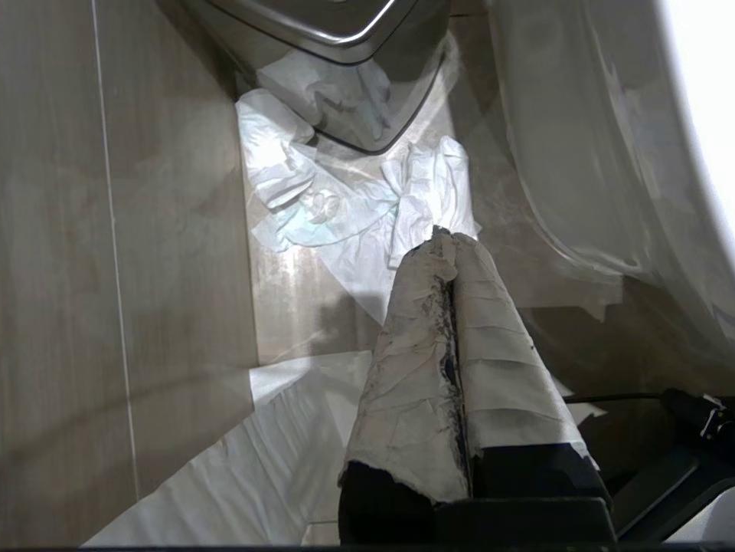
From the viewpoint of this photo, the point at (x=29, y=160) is 283 millimetres away.
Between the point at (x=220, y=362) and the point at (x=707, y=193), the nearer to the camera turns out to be the point at (x=707, y=193).
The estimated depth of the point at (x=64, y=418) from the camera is 289 millimetres.
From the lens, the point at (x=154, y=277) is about 401 millimetres away.
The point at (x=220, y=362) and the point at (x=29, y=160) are 275 millimetres apart.
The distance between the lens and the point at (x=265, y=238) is 619 millimetres.
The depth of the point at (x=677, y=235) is 217 millimetres.
